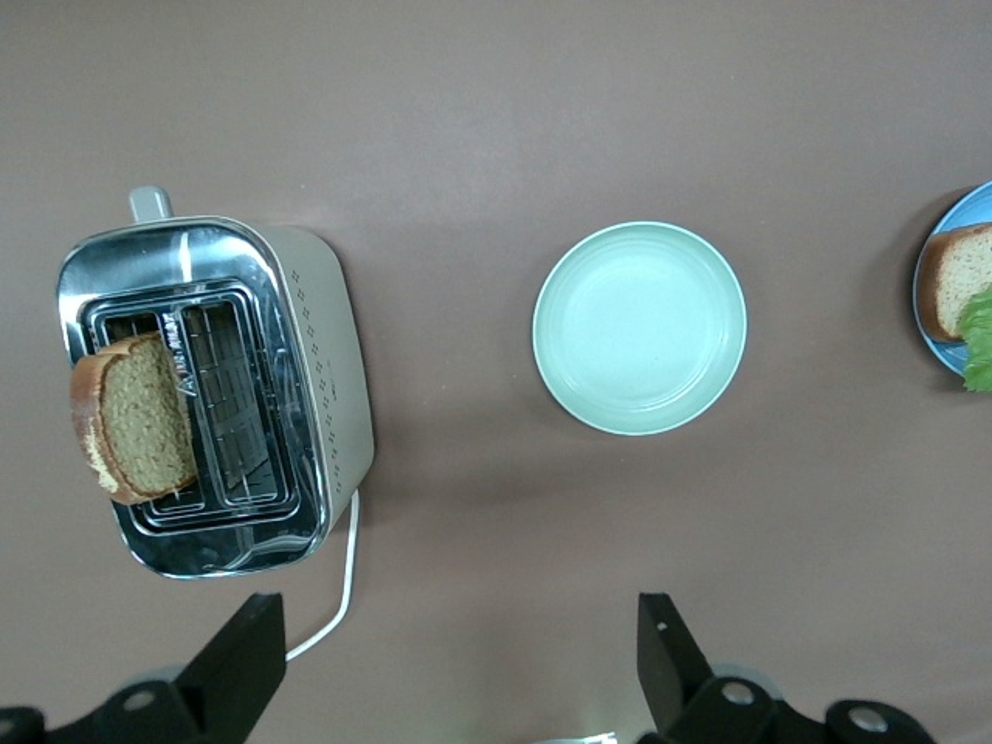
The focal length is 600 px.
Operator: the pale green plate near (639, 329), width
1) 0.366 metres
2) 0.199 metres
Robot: 2)
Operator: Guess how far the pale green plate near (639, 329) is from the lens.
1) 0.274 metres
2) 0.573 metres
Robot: 2)
